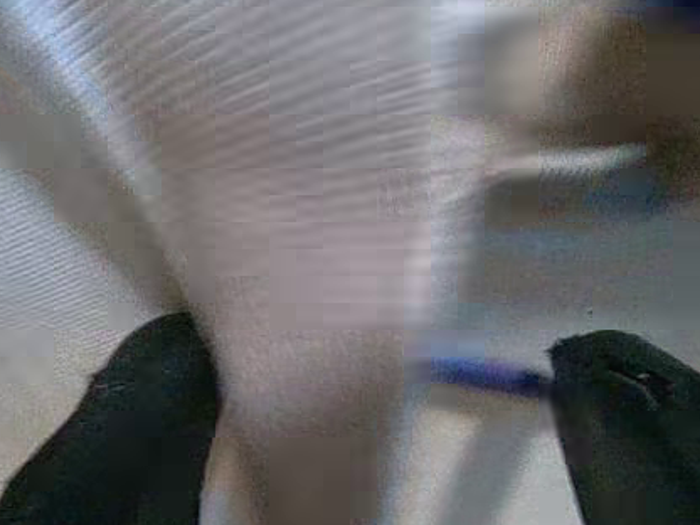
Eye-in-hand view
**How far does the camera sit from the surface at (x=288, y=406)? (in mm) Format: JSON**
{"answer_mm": 84}

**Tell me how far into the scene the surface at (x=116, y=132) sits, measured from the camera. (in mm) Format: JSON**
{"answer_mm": 66}

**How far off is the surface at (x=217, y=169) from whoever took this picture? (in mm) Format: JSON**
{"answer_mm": 68}

